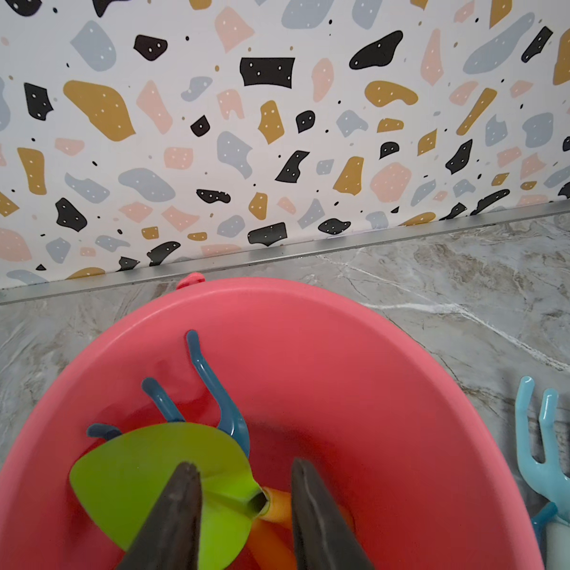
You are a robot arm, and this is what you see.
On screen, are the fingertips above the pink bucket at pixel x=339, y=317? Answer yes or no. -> No.
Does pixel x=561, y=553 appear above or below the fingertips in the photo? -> Below.
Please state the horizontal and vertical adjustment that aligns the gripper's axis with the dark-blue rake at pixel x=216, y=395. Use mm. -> left: 20 and down: 56
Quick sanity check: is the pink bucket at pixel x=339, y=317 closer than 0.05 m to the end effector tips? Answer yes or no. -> No.
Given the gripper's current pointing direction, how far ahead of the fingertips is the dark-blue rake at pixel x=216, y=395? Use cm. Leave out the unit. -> 9.3
